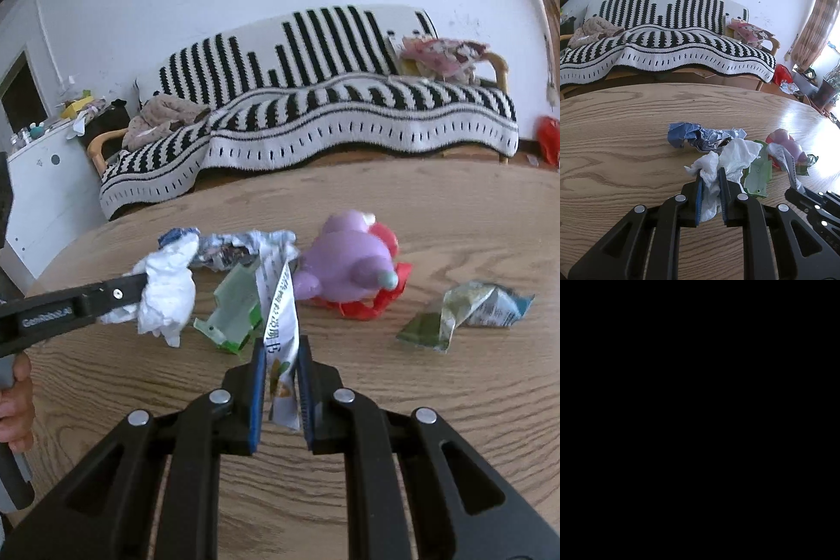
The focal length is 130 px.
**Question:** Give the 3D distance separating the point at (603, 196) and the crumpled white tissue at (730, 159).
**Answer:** 15.4 cm

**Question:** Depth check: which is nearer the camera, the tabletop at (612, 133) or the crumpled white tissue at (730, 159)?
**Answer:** the crumpled white tissue

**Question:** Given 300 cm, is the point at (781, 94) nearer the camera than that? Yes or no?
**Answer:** yes

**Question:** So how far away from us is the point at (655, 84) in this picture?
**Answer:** 26.9 cm

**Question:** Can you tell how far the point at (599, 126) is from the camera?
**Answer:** 17.6 cm

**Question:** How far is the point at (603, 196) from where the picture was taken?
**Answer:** 11.9 cm

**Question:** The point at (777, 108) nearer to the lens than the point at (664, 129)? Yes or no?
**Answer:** no

